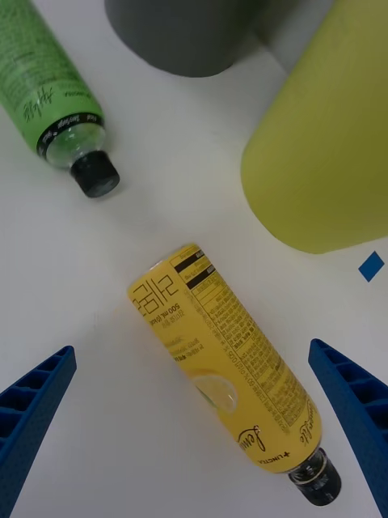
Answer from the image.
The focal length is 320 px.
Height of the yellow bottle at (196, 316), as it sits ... 6.4 centimetres
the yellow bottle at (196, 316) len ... 20.4 centimetres
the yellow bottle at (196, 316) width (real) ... 5.7 centimetres
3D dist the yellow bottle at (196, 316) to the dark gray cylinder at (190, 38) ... 25.9 centimetres
